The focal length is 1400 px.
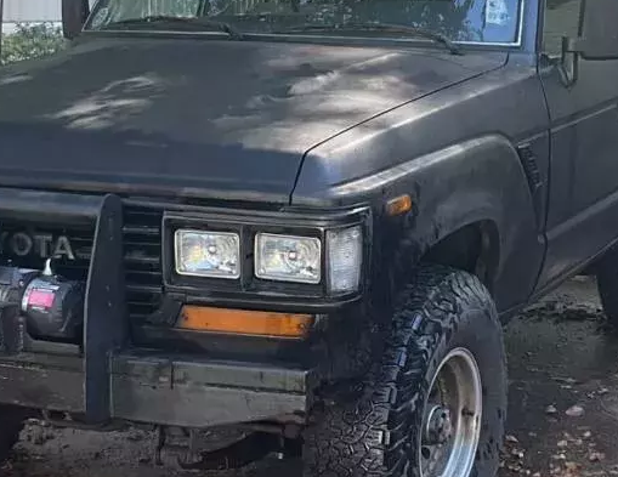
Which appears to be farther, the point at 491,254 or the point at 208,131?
the point at 491,254

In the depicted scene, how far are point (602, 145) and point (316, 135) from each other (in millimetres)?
1946

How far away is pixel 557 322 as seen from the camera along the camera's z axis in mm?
6864

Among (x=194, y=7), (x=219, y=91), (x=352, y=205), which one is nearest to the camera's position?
(x=352, y=205)

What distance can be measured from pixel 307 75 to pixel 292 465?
1.49m

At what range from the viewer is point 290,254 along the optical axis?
11.2ft

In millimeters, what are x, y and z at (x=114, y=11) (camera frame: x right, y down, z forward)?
(-726, -849, 5188)

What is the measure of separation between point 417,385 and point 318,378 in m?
0.38

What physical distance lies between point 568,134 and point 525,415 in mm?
1215

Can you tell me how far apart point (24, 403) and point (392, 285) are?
100 cm

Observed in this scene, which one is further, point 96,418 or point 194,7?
point 194,7

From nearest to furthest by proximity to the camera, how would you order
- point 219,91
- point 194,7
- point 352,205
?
point 352,205 → point 219,91 → point 194,7

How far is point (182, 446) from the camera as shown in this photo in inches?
152

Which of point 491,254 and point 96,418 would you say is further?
point 491,254

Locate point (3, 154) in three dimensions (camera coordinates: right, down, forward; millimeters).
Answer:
(-809, -221, 3673)

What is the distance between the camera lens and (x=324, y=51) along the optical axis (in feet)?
14.9

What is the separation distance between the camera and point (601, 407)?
557 cm

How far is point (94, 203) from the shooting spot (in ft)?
11.5

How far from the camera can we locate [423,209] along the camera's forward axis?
3.75 m

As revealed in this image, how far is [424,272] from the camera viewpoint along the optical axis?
4.02m

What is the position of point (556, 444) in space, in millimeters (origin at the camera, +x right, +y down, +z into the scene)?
(900, 750, 5148)

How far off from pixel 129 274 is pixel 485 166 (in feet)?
3.83

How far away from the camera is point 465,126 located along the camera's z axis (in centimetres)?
408
